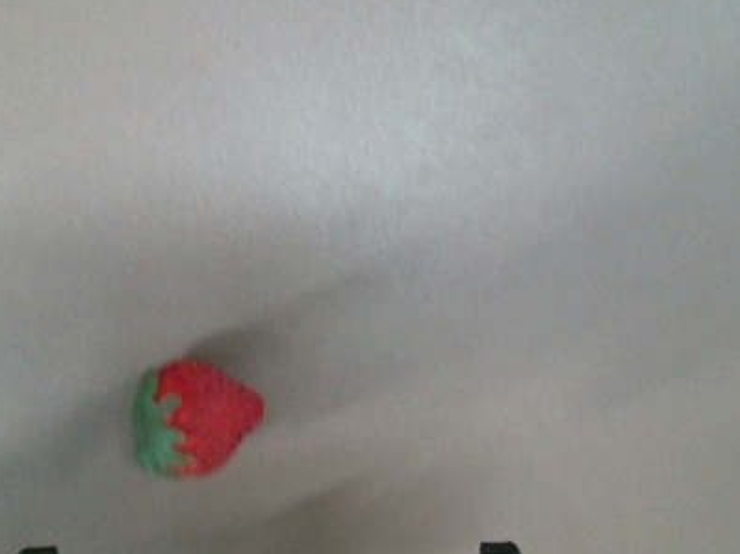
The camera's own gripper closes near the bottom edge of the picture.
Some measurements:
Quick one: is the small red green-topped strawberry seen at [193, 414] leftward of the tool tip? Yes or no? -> Yes.
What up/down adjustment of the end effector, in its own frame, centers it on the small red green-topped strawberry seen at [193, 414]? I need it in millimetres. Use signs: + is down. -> -24
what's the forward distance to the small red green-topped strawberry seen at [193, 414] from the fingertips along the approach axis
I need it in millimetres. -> 28
